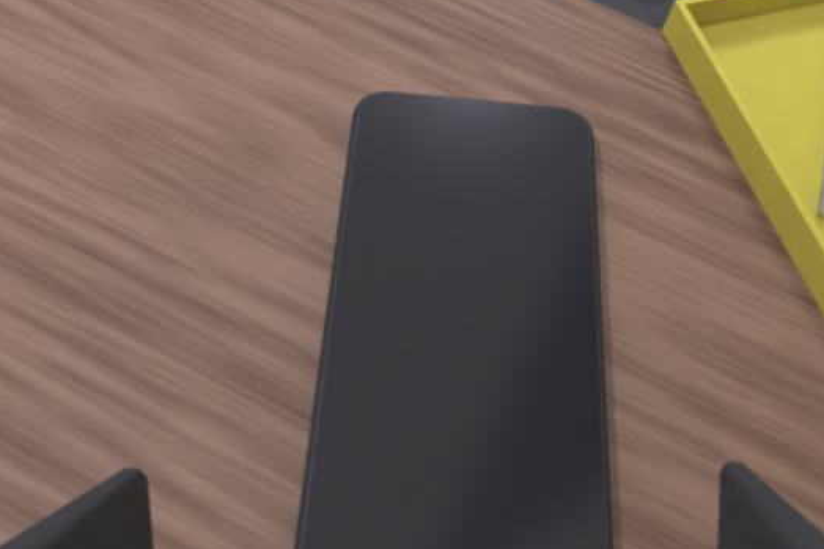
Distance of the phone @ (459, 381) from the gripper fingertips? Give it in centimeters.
8.5 cm

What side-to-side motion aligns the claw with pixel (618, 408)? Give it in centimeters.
4.1 cm to the right

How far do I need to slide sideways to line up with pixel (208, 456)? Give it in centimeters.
6.2 cm to the left

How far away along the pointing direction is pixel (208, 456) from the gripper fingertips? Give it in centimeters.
7.5 cm

